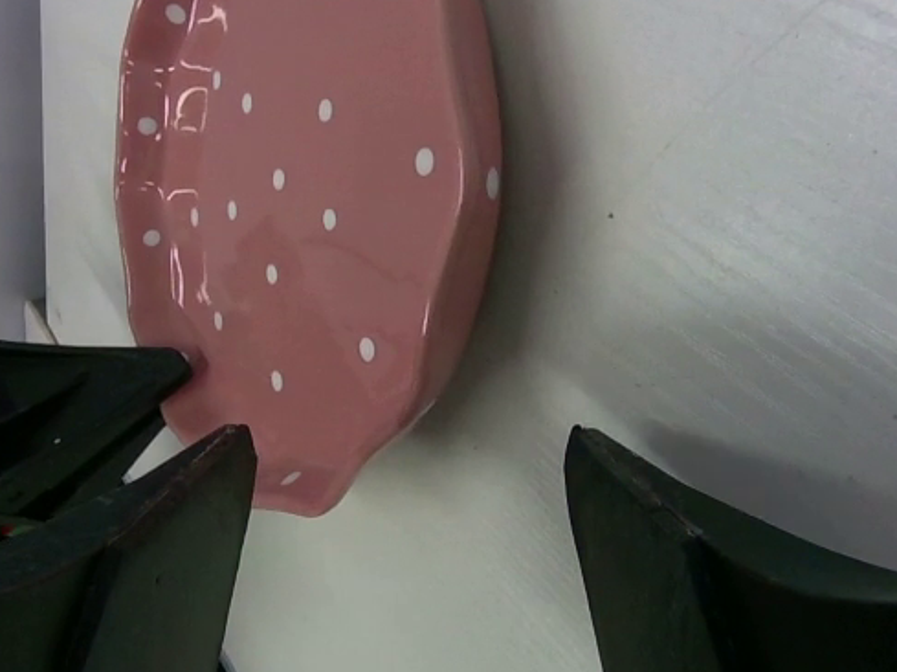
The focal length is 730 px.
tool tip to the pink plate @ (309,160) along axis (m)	0.097
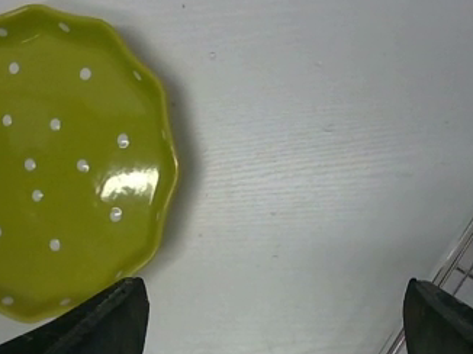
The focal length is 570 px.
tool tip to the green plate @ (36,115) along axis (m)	0.202
